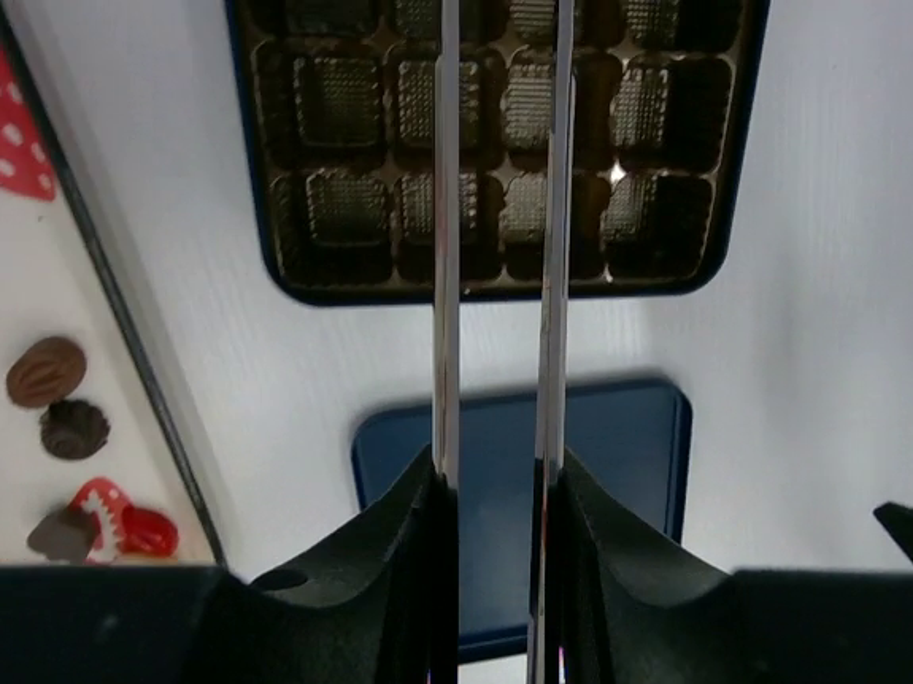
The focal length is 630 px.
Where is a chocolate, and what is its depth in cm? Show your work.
Pixel: (48, 373)
Edge pixels: (32, 347), (58, 399)
Apparent span = √((58 - 32)² + (399 - 347)²) = 58 px
Actual span ≈ 2.5 cm
Distance from the camera = focal length · actual span / apparent span = 630 · 2.5 / 58 = 27.2 cm
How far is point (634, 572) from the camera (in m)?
0.08
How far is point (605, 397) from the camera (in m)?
0.34
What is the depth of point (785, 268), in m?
0.33
